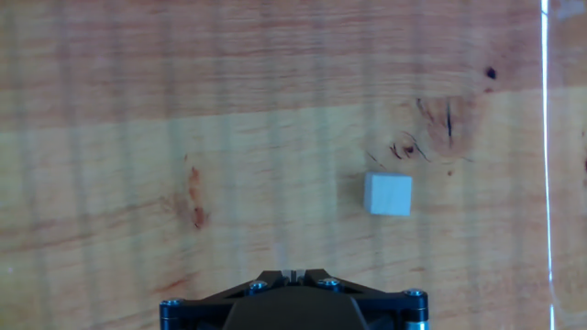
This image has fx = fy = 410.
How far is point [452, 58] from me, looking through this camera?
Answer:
13.3 inches.
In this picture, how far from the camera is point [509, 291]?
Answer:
14.2 inches.
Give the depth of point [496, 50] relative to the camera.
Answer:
13.3 inches.
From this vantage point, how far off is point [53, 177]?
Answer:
13.2 inches.
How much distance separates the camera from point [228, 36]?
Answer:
13.0 inches.
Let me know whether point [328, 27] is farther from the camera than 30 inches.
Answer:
No.
